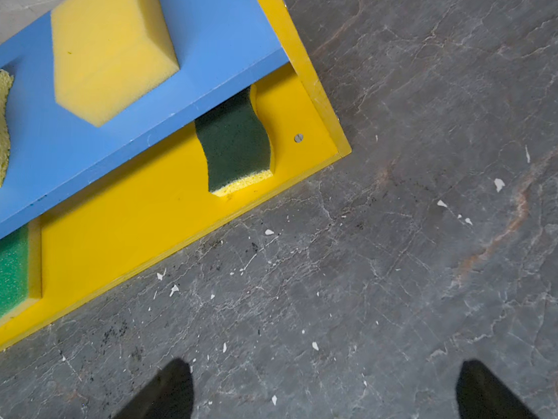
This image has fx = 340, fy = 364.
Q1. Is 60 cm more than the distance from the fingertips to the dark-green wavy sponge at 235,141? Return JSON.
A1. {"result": true}

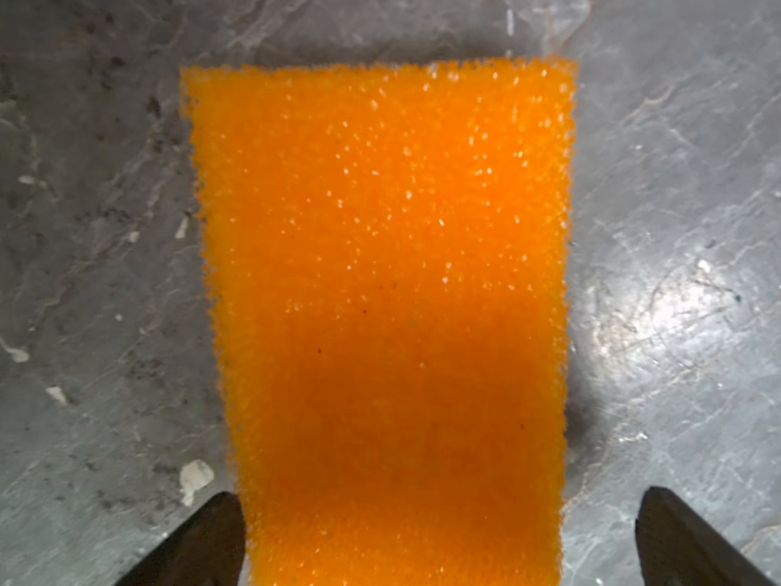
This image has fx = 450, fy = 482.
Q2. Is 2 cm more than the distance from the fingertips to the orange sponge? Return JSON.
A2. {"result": false}

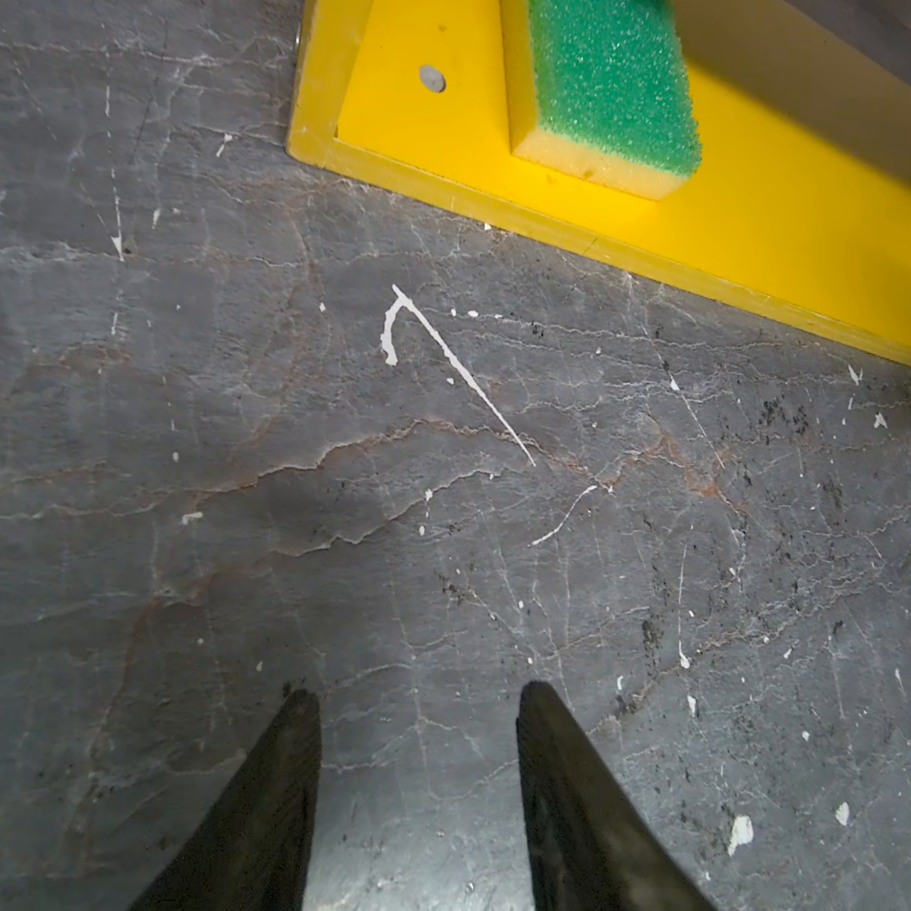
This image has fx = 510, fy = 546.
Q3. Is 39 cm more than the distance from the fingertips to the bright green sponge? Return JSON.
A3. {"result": true}

